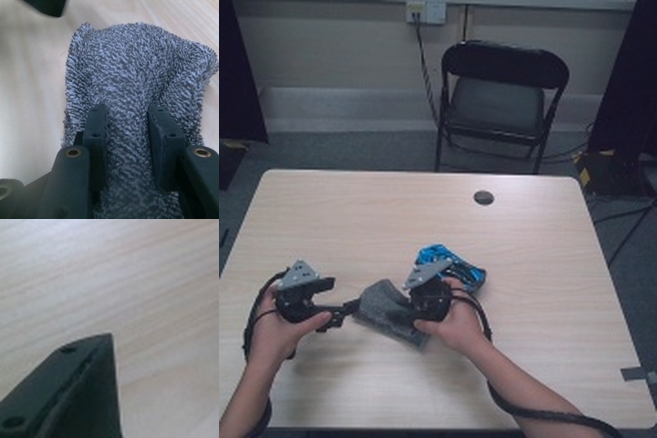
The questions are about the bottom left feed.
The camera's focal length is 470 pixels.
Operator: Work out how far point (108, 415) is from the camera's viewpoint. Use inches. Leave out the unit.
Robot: 3.8
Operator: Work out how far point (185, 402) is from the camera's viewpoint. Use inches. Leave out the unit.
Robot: 6.3
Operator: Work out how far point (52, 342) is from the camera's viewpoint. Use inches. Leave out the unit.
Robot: 7.1
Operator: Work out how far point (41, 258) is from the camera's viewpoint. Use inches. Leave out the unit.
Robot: 8.3
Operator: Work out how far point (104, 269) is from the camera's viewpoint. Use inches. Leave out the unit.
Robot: 8.1
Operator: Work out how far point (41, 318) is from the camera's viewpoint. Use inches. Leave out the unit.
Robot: 7.4
